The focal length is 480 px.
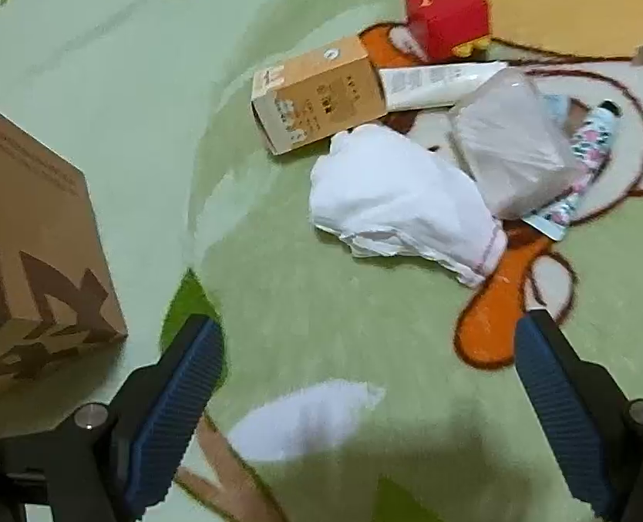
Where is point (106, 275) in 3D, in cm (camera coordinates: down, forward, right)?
(1.5, 32.8, -16.0)

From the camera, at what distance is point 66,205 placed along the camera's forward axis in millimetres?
307

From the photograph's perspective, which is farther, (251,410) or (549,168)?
(251,410)

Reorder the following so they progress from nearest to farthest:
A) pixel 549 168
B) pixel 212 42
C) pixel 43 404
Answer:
pixel 549 168, pixel 43 404, pixel 212 42

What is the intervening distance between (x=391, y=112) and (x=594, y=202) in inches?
6.14

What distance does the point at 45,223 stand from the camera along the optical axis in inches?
10.57

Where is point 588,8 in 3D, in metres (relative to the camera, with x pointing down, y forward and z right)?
(-0.206, 0.310, 0.222)

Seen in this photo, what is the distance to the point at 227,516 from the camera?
274 millimetres

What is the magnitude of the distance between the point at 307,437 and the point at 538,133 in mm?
232

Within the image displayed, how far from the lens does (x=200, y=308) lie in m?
0.315

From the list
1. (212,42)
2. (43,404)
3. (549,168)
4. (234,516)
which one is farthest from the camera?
(212,42)

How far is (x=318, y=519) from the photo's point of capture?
264mm

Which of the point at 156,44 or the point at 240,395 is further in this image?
the point at 156,44

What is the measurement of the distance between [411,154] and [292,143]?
7.9cm

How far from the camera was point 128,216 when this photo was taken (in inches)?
13.43

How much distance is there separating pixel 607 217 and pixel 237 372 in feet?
0.861

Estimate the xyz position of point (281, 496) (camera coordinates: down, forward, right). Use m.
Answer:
(0.149, 0.274, -0.028)

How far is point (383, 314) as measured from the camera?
0.291 m

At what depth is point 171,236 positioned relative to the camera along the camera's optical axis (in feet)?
1.086

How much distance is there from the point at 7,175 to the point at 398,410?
0.273 m

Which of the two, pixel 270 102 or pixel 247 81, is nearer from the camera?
pixel 270 102

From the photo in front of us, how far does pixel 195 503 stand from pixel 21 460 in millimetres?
241

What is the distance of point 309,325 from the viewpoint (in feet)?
0.984
